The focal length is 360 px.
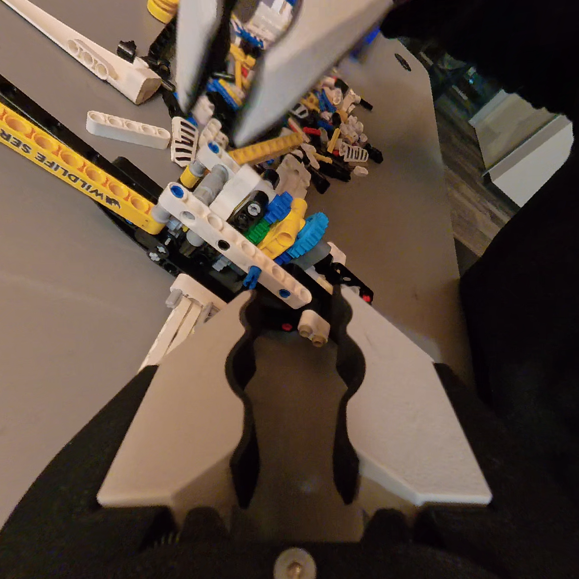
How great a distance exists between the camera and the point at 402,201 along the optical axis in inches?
13.74

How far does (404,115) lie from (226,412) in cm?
48.5

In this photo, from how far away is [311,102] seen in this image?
1.047 feet

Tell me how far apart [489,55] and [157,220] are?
314 millimetres

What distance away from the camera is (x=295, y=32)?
0.383 feet

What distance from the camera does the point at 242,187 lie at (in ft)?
0.471

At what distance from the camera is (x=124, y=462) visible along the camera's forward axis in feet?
0.220

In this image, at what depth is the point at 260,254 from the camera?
0.146 meters

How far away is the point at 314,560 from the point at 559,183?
0.956 feet

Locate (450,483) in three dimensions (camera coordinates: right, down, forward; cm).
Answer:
(3.0, 3.6, 6.1)

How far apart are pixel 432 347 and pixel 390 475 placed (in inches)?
8.37

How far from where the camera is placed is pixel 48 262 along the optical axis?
14.5 cm

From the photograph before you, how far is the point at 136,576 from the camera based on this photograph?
4.6cm

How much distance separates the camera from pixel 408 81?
54.5 cm

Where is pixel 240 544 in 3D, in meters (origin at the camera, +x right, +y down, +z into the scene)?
(-0.007, 0.038, 0.050)

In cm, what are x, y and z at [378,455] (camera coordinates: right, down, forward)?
(1.8, 3.3, 6.7)
